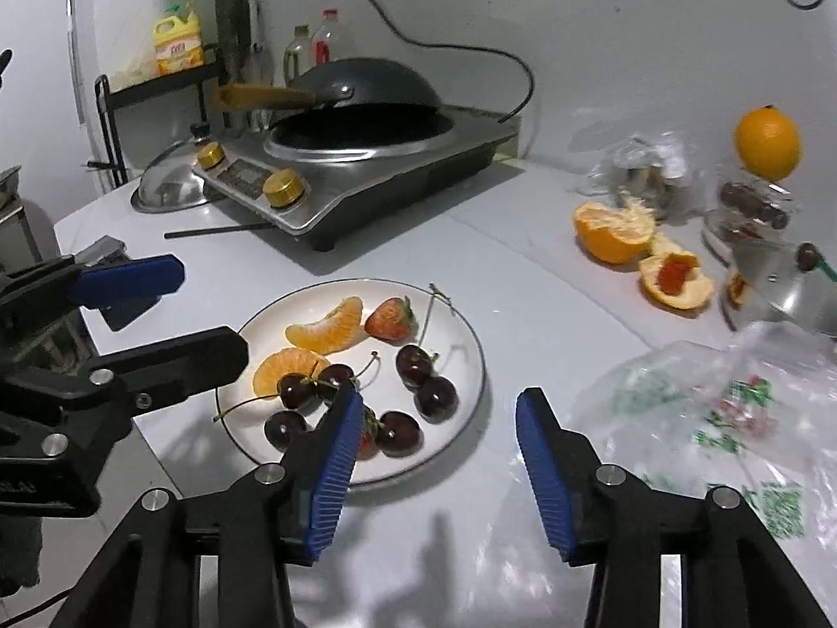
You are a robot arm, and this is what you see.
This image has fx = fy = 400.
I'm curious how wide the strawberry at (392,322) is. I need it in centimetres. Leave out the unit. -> 3.6
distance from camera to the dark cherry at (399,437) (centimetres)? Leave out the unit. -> 22.4
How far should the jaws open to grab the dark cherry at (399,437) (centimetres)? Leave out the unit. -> 2.6
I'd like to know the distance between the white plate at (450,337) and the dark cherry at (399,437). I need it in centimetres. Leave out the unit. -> 9.4
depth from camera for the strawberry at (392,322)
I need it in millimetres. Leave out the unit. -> 297
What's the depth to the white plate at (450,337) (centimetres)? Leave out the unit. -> 29.7
